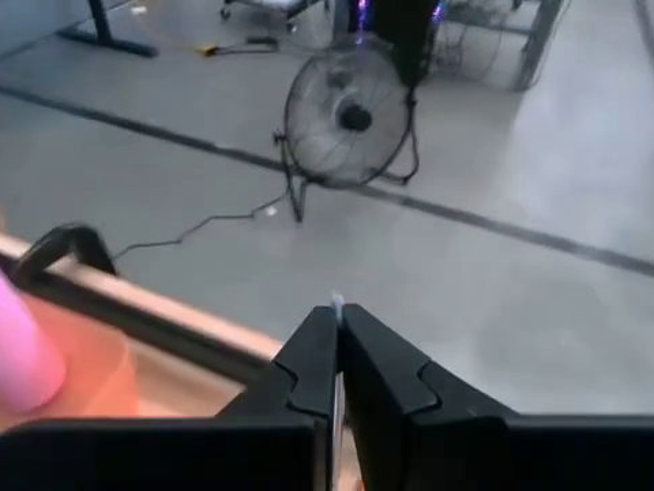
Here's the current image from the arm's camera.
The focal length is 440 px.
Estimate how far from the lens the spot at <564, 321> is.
58.0 inches
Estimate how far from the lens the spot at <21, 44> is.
103.8 inches
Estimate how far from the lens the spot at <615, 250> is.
68.1 inches
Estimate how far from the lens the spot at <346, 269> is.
61.1 inches
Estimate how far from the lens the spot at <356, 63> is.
60.2 inches
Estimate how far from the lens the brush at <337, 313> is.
4.0 inches
